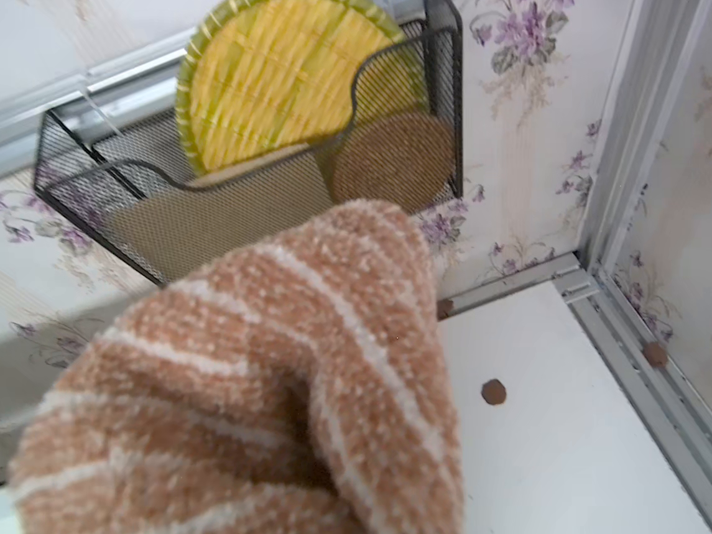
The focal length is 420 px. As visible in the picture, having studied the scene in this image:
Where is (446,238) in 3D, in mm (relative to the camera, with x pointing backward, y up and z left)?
(-534, 32, -117)

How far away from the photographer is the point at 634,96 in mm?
425

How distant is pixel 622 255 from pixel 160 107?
0.564 m

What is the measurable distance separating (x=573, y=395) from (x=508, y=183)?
245 millimetres

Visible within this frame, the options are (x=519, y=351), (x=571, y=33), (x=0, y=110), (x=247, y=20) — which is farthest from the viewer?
(x=519, y=351)

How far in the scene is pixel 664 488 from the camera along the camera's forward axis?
398 millimetres

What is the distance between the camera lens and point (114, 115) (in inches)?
12.00

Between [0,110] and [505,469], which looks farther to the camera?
[505,469]

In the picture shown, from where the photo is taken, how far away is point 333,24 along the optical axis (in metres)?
0.286

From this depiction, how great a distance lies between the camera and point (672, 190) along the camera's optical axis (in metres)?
0.444

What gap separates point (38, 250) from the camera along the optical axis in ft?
1.414

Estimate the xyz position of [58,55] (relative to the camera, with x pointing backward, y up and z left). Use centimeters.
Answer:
(-32.3, 14.0, 21.3)

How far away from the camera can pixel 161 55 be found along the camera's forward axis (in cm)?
30.6

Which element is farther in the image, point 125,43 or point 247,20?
point 125,43

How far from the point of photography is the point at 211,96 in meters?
0.295

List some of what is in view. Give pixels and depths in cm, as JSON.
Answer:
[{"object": "round cork coaster", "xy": [391, 163], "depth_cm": 32.2}, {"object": "round yellow-green woven mat", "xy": [279, 79], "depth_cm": 30.4}]

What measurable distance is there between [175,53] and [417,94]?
0.554 feet

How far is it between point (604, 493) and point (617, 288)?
281 millimetres
